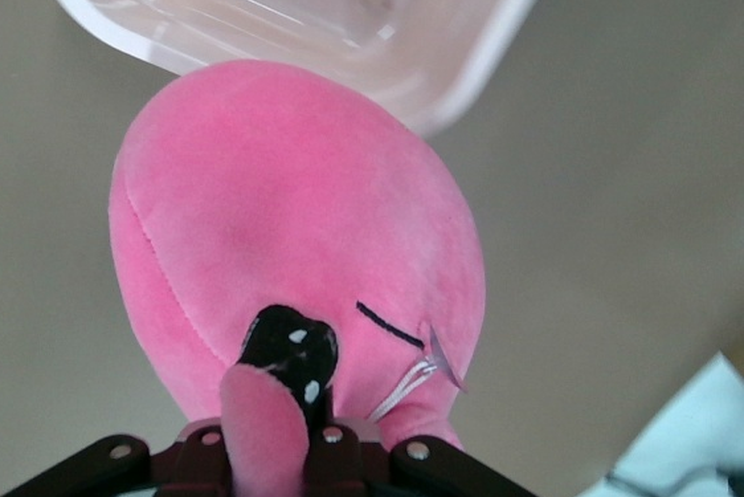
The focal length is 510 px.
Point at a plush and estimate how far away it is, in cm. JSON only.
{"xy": [295, 243], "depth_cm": 18.6}
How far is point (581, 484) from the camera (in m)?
0.623
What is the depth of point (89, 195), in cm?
45.4
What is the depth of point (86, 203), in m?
0.457
